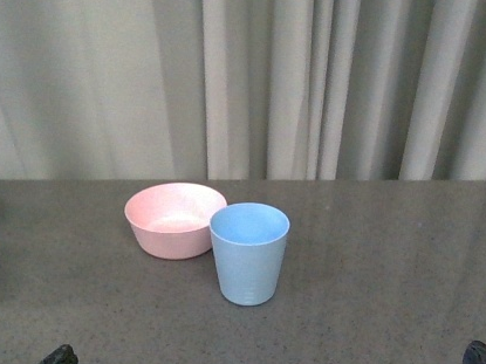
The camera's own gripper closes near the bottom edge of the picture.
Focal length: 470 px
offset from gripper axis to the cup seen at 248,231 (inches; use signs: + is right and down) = 0.4, 6.1
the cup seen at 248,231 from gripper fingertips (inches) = 15.3
